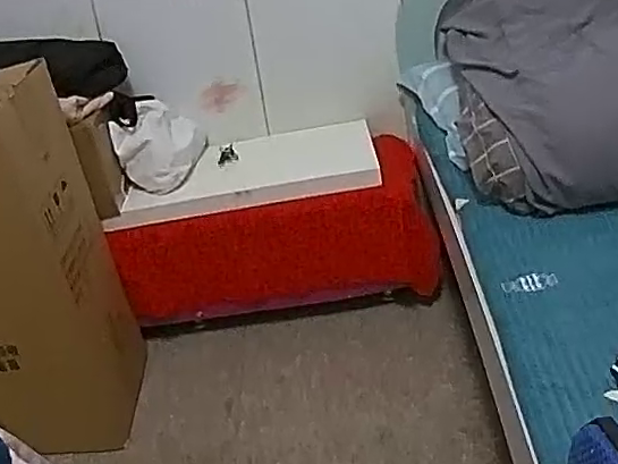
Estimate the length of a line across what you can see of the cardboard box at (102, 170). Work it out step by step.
True size ≈ 24.2 cm
Edges: (86, 121), (117, 214)
Size in pixels = √((117 − 86)² + (214 − 121)²) = 98 px
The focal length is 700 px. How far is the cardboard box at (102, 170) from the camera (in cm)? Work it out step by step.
Distance = focal length × true size / size in pixels = 700 × 24.2 / 98 = 172.9 cm
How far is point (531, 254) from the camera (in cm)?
119.4
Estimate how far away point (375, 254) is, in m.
1.702
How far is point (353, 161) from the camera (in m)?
1.699
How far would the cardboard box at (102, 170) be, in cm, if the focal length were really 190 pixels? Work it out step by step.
Distance = focal length × true size / size in pixels = 190 × 24.2 / 98 = 46.9 cm
